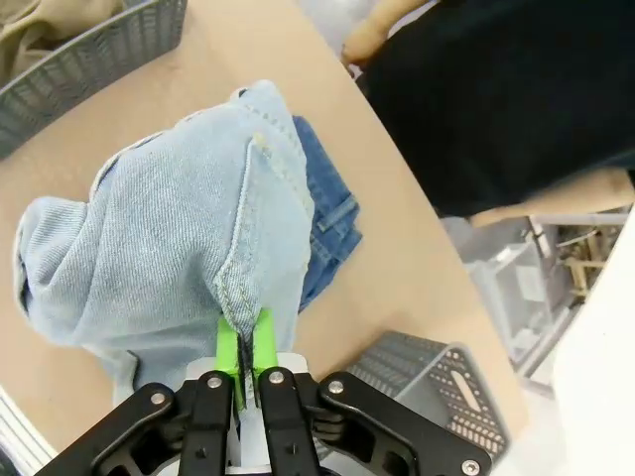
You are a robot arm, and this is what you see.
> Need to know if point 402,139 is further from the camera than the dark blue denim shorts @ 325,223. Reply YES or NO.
YES
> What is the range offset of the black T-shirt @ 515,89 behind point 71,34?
About 11.4 cm
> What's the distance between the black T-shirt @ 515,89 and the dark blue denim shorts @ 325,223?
About 28.4 cm
